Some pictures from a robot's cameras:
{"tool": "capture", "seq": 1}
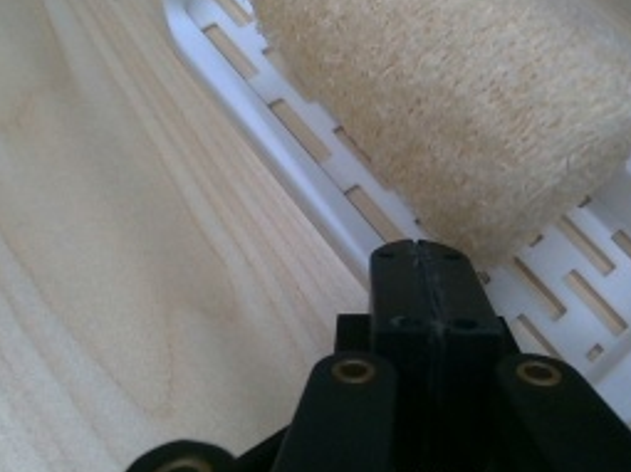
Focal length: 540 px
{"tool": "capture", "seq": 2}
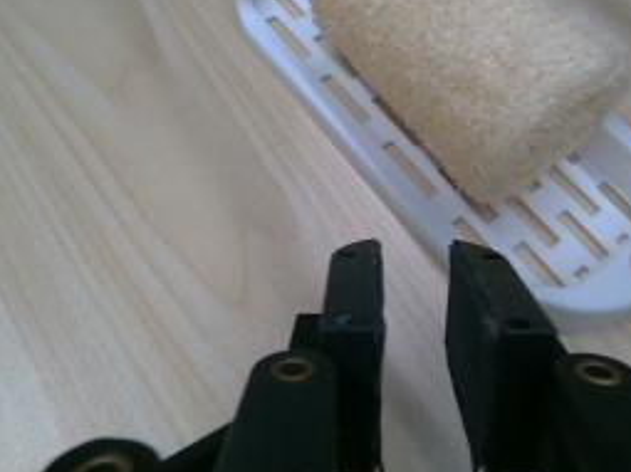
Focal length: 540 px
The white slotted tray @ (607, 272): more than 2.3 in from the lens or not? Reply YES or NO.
YES.
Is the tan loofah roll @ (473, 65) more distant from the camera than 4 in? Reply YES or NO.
YES.
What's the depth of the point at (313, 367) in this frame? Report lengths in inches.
3 in.
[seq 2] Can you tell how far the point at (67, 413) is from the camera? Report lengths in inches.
5 in.
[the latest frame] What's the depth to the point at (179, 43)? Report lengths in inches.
7 in.
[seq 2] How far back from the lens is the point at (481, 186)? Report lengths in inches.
5 in.
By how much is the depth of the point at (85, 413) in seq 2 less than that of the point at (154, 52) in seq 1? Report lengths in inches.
1 in.
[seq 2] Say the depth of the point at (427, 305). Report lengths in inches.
6 in.
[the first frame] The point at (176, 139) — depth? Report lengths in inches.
5 in.
